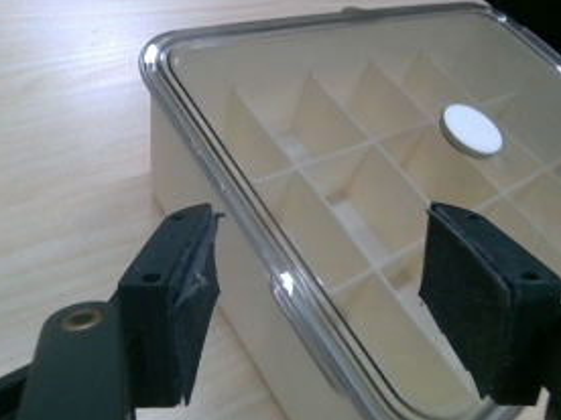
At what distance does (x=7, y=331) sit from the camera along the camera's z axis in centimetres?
18.6

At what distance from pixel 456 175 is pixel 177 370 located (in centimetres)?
24.9

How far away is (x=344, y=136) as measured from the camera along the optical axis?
0.879ft

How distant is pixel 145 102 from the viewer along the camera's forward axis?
11.39 inches

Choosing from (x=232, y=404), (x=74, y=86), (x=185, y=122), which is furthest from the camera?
(x=74, y=86)

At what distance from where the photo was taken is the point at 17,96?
0.856 feet

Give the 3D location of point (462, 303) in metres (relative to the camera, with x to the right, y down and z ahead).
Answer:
(0.035, 0.018, 0.085)

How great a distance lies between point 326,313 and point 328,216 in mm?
83

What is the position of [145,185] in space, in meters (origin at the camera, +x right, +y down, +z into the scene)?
(-0.077, -0.014, 0.250)

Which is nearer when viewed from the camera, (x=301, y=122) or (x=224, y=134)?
(x=224, y=134)

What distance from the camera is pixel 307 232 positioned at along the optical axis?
0.232m

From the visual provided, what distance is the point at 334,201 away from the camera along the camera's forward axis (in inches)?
10.91

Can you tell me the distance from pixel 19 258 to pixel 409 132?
0.740 ft

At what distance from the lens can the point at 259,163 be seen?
248 mm

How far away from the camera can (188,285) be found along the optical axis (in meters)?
0.080

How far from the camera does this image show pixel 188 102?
18.1 centimetres

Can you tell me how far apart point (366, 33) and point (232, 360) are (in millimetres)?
214

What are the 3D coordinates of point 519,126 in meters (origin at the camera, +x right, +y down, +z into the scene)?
(0.185, -0.065, 0.341)

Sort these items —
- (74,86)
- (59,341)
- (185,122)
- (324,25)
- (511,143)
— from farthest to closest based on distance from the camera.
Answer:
(511,143) > (74,86) > (324,25) > (185,122) > (59,341)

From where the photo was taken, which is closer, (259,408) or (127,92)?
(259,408)

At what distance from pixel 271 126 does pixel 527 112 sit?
0.200 meters

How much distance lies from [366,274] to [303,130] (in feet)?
0.429
